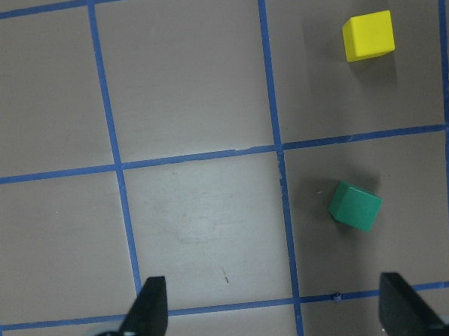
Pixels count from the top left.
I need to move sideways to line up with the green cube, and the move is 133 mm right.
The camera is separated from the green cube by 463 mm.
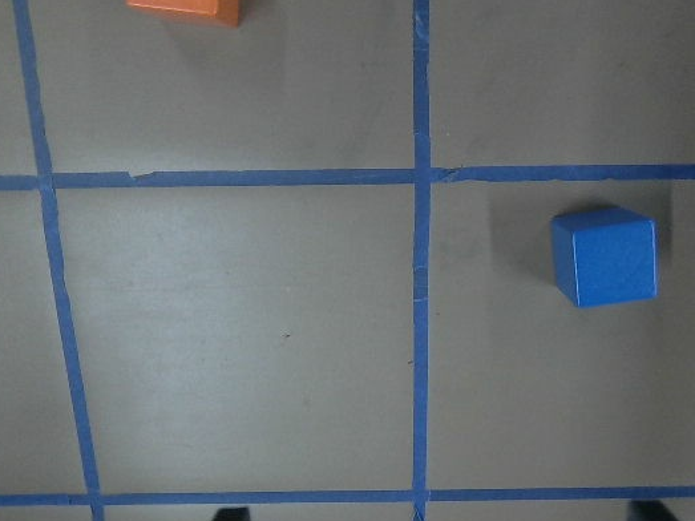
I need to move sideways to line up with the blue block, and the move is 116 mm right.
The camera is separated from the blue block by 365 mm.
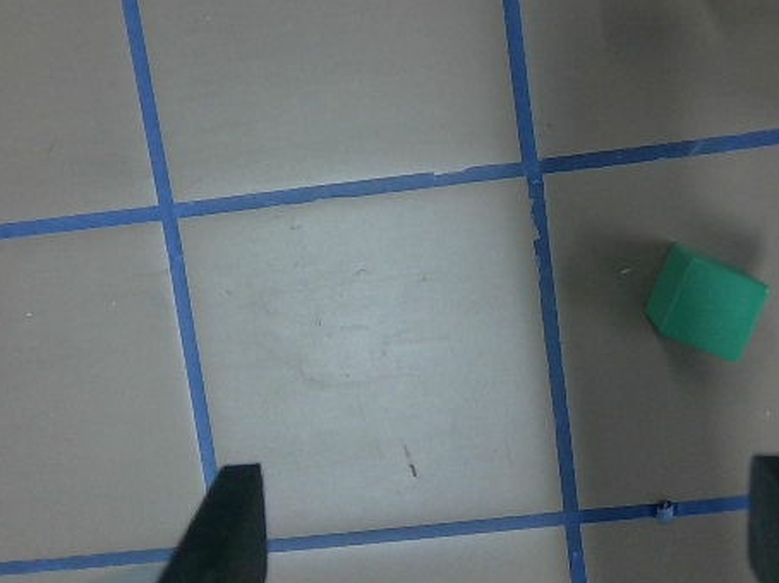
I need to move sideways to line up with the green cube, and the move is 140 mm right.
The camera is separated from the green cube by 462 mm.
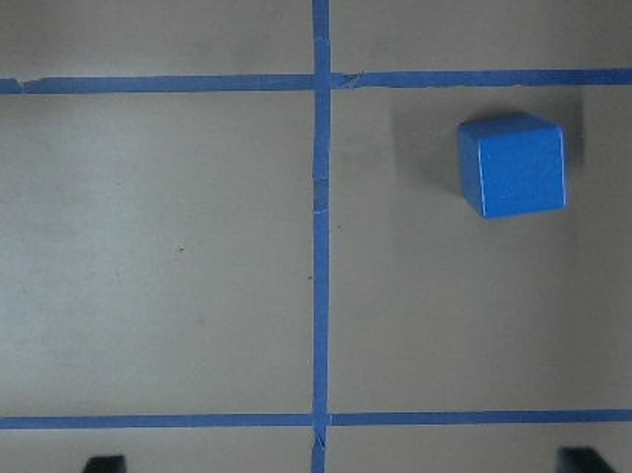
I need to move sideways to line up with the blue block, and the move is 117 mm right.
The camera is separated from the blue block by 402 mm.
